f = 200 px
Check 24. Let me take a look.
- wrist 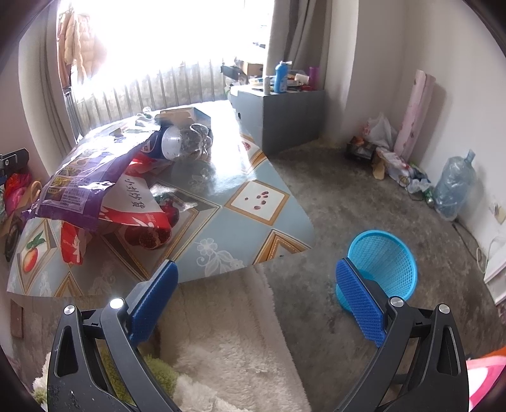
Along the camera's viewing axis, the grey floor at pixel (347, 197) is 92.2 centimetres out.
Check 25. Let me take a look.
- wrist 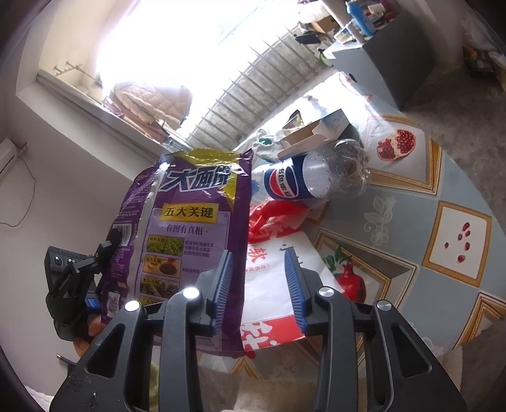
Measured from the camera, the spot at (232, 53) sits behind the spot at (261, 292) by 143.1 centimetres.
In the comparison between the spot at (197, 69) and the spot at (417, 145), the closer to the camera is the spot at (417, 145).
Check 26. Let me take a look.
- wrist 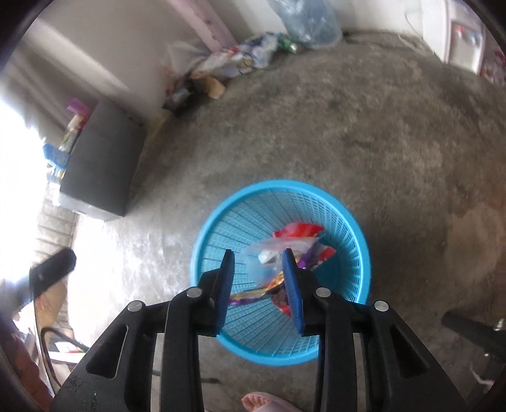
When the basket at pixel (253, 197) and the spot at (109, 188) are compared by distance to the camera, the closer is the basket at pixel (253, 197).
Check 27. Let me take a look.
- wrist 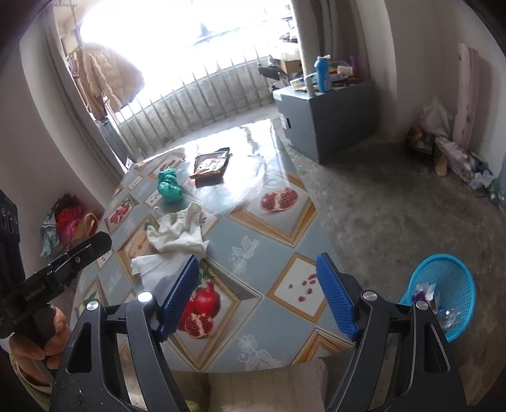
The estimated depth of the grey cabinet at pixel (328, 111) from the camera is 82.1 centimetres.
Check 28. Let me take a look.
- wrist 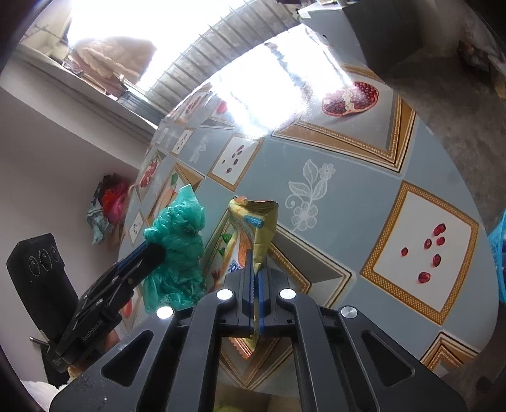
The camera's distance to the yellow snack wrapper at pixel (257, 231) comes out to 11.4 centimetres.
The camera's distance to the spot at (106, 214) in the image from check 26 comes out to 76.9 centimetres.
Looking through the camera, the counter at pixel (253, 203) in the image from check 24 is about 24.6 centimetres away.
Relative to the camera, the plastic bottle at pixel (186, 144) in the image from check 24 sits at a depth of 27.3 centimetres.
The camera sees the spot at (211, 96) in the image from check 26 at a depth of 76.7 centimetres.
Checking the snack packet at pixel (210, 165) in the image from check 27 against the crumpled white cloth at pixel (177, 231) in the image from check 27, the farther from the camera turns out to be the snack packet.
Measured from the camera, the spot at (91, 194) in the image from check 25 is 104.5 centimetres away.
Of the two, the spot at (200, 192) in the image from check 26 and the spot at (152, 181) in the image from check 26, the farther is the spot at (152, 181) in the image from check 26.
